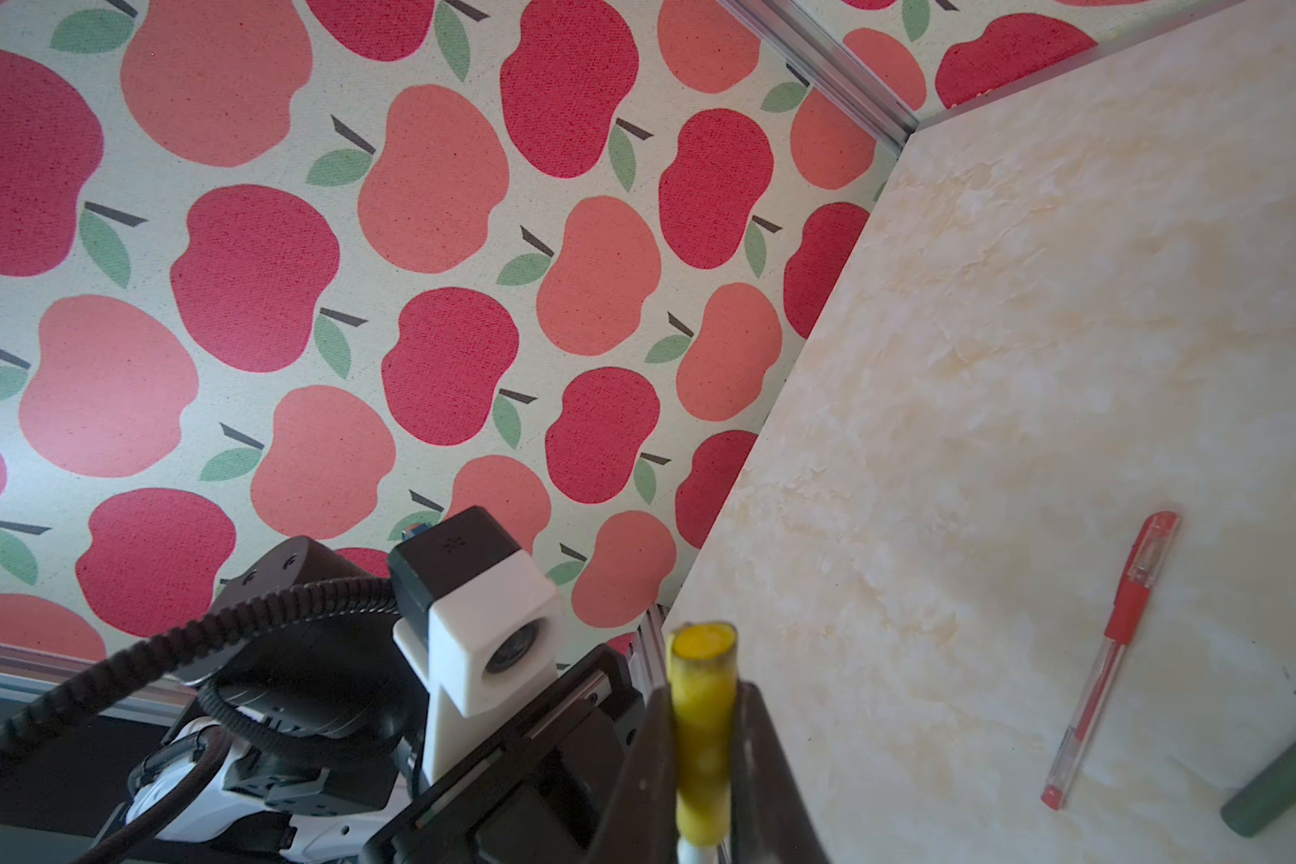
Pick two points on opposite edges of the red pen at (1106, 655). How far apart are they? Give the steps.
True span ≈ 15.3 cm
Edges: (1046, 804), (1165, 511)
Apparent span = √((1165 − 1046)² + (804 − 511)²) = 316 px
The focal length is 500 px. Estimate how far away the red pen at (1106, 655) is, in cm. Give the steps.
Depth = focal length × true span / apparent span = 500 × 15.3 / 316 = 24.2 cm
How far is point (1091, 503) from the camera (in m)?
0.292
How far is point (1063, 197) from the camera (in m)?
0.397
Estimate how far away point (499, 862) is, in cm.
13.4
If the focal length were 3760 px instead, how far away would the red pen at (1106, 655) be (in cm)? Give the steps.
Depth = focal length × true span / apparent span = 3760 × 15.3 / 316 = 182.1 cm
